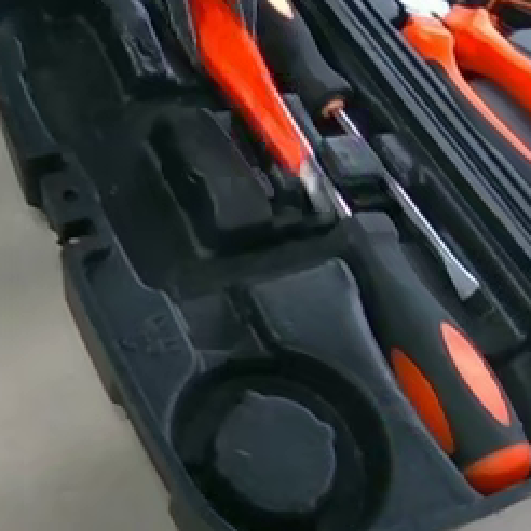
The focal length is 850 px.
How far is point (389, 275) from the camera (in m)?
0.26
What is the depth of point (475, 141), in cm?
29.2
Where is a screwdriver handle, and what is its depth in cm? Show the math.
Location: (443, 372)
Opposite edges: (344, 221), (512, 482)
Apparent span = √((512 − 344)² + (482 − 221)²) = 310 px
Actual span ≈ 8.9 cm
Depth = focal length × actual span / apparent span = 850 × 8.9 / 310 = 24.4 cm
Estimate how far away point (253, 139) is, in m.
0.29
